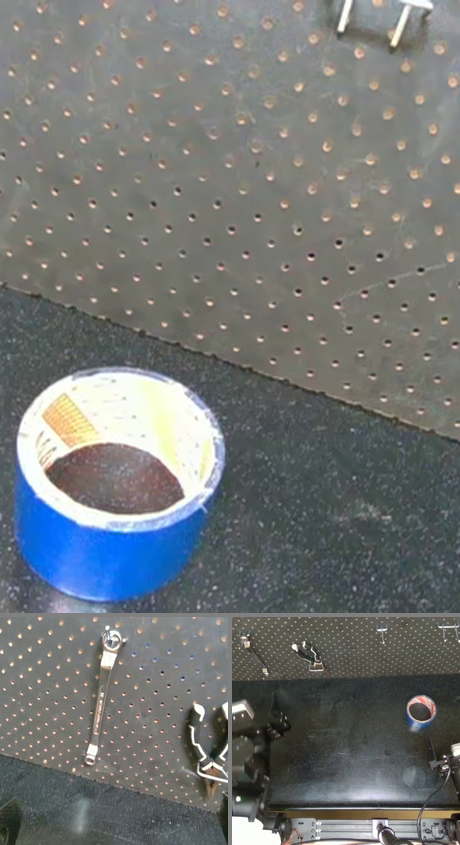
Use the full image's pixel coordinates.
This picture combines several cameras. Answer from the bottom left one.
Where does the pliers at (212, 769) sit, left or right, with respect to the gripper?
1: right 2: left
1
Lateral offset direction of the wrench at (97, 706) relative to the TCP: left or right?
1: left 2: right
1
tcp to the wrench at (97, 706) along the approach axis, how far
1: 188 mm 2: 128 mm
1
